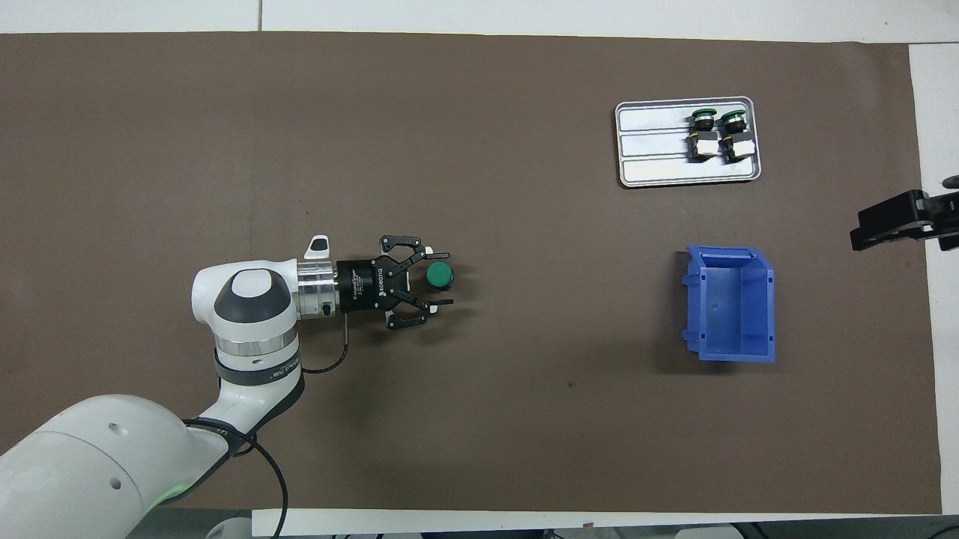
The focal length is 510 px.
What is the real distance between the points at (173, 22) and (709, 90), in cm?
93.3
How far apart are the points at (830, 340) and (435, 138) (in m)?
0.74
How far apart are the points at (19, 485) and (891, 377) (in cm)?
110.5
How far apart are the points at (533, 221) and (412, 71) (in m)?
0.33
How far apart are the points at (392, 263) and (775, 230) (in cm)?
63.2
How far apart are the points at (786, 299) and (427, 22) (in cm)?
76.6
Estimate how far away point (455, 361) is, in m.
0.84
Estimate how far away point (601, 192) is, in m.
0.87
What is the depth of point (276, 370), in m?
0.63
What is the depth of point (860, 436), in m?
0.83
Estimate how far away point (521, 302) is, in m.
0.85
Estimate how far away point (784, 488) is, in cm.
82.0
